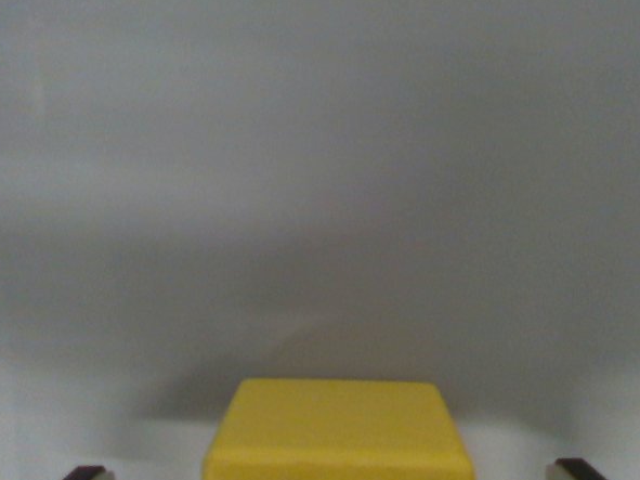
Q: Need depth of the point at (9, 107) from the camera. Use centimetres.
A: In this image, the depth of the point at (9, 107) is roughly 15.0 cm.
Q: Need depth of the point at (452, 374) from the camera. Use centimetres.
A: In this image, the depth of the point at (452, 374) is roughly 15.6 cm.
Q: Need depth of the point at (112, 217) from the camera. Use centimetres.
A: In this image, the depth of the point at (112, 217) is roughly 15.3 cm.
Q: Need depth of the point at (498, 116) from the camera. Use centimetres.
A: In this image, the depth of the point at (498, 116) is roughly 15.0 cm.
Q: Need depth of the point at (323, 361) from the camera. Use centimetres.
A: In this image, the depth of the point at (323, 361) is roughly 15.5 cm.
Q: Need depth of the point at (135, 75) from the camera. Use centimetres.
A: In this image, the depth of the point at (135, 75) is roughly 15.0 cm.
